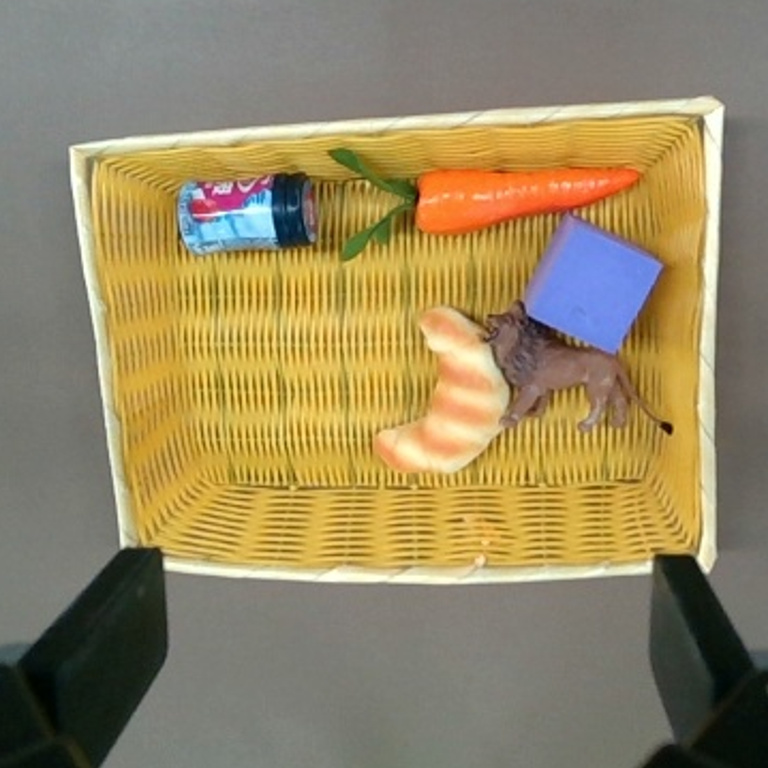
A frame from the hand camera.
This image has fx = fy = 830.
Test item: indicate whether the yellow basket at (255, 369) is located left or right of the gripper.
left

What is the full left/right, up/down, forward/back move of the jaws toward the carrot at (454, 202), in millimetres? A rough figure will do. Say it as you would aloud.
right by four millimetres, up by sixty-one millimetres and forward by three hundred sixty-three millimetres

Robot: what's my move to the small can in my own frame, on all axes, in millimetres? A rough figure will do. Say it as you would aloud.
left by one hundred eleven millimetres, up by fifty-five millimetres and forward by three hundred fifty-seven millimetres

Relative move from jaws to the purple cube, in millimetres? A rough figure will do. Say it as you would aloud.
right by eighty-five millimetres, up by fourteen millimetres and forward by three hundred thirty-one millimetres

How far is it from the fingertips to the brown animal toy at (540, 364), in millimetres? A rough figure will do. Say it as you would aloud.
three hundred seventy-three millimetres

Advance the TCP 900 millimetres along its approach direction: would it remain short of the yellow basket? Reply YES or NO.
NO

